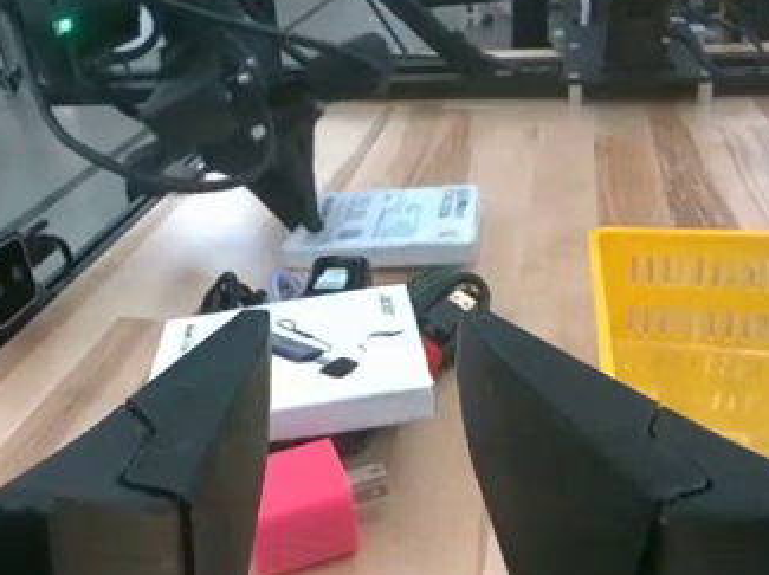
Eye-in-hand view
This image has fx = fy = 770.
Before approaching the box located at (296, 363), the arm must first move 10 mm to the left and 115 mm down.
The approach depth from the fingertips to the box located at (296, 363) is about 180 mm.
